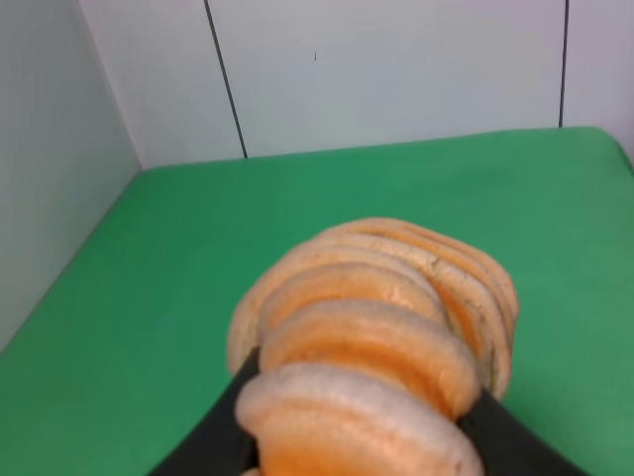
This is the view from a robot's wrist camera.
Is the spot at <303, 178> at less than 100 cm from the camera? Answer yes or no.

yes

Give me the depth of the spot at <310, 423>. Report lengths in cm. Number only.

8.0

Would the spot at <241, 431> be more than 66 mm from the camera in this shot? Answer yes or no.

yes

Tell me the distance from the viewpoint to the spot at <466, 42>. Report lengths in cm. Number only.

48.8

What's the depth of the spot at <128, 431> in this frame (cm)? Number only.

30.6

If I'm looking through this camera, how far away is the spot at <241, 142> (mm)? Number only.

573

